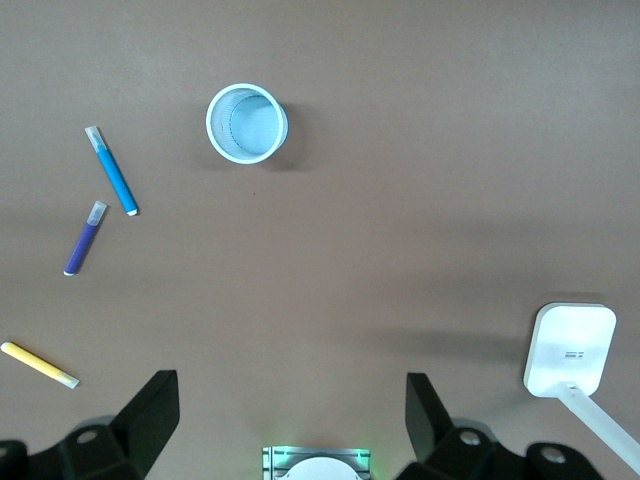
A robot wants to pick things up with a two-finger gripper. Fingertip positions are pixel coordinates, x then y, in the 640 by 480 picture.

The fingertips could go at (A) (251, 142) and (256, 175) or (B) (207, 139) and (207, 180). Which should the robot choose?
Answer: A

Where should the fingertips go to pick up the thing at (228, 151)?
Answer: [[244, 178], [245, 136]]

